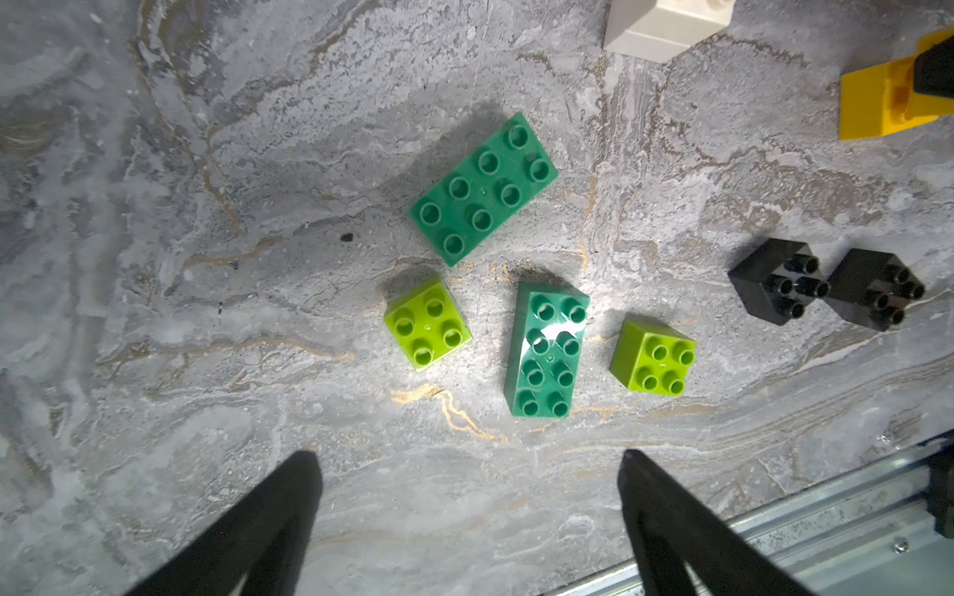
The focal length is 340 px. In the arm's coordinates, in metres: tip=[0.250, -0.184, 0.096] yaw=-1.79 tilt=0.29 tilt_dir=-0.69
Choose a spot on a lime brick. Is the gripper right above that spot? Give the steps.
Lime brick: at (425, 324)
Where the gripper would land: (449, 351)
Gap right in the image: about -0.012 m
Gap up in the image: about 0.021 m
Image right, in the arm's axes = (cos(yaw), sin(yaw)) = (cos(-1.79), sin(-1.79)) = (-0.217, -0.976)
Image up, in the arm's axes = (-sin(yaw), cos(yaw)) = (0.976, -0.217)
Move = gap right * image right + gap up * image up = -0.012 * (-0.217, -0.976) + 0.021 * (0.976, -0.217) = (0.023, 0.007) m
Target = tip + move = (0.250, -0.184) + (0.023, 0.007) = (0.273, -0.177) m
Length of the move = sqrt(0.023^2 + 0.007^2) = 0.024 m
Lined up (within 0.02 m)? 0.024 >= 0.02, so no
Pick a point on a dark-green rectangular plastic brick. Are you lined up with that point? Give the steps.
Dark-green rectangular plastic brick: at (508, 170)
Where the gripper would land: (449, 351)
Gap right in the image: about 0.024 m
Gap up in the image: about 0.083 m
Image right, in the arm's axes = (cos(yaw), sin(yaw)) = (cos(-1.79), sin(-1.79)) = (-0.217, -0.976)
Image up, in the arm's axes = (-sin(yaw), cos(yaw)) = (0.976, -0.217)
Move = gap right * image right + gap up * image up = 0.024 * (-0.217, -0.976) + 0.083 * (0.976, -0.217) = (0.076, -0.041) m
Target = tip + move = (0.250, -0.184) + (0.076, -0.041) = (0.326, -0.225) m
Length of the move = sqrt(0.076^2 + (-0.041)^2) = 0.086 m
Lined up (within 0.02 m)? 0.086 >= 0.02, so no
